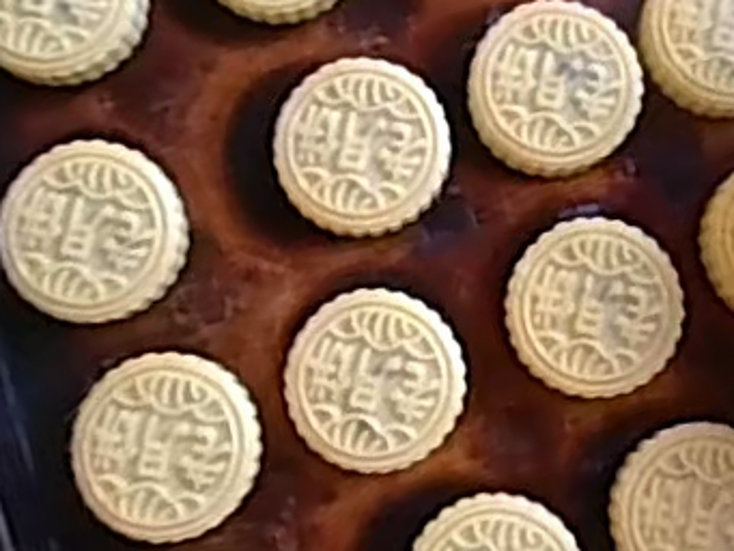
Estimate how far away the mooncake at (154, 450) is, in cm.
49.1
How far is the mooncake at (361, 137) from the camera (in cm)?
51.8
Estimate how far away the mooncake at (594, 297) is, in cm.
51.2
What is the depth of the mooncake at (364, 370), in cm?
50.2
